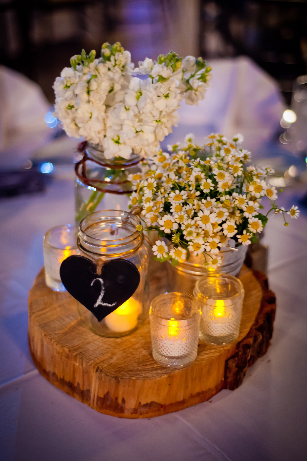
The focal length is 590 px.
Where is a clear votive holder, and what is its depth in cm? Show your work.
Pixel: (219, 307)
Endpoints: (219, 273), (220, 343)
Apparent size = √((220 - 219)² + (343 - 273)²) = 70 px
Real size ≈ 8.7 cm
Depth = focal length × real size / apparent size = 590 × 8.7 / 70 = 73.3 cm
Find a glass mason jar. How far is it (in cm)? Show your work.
Pixel: (106, 248)
Endpoints: (109, 210), (124, 335)
Apparent size = √((124 - 109)² + (335 - 210)²) = 126 px
Real size ≈ 16.0 cm
Depth = focal length × real size / apparent size = 590 × 16.0 / 126 = 74.9 cm
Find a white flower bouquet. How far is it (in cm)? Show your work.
Pixel: (203, 198)
Endpoints: (130, 207), (275, 190)
Apparent size = √((275 - 130)² + (207 - 190)²) = 146 px
Real size ≈ 18.0 cm
Depth = focal length × real size / apparent size = 590 × 18.0 / 146 = 72.7 cm
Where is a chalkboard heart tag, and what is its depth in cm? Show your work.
Pixel: (99, 285)
Endpoints: (60, 274), (135, 289)
Apparent size = √((135 - 60)² + (289 - 274)²) = 76 px
Real size ≈ 9.3 cm
Depth = focal length × real size / apparent size = 590 × 9.3 / 76 = 72.2 cm
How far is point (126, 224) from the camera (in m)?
0.757
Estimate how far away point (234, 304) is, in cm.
71.8
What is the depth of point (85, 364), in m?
0.706
